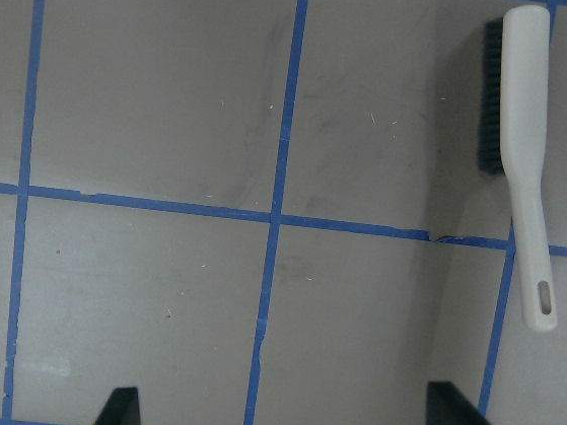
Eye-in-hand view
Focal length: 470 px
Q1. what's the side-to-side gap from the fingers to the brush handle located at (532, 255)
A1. 8.9 in right.

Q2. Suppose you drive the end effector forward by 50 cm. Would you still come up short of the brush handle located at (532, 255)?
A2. Nope.

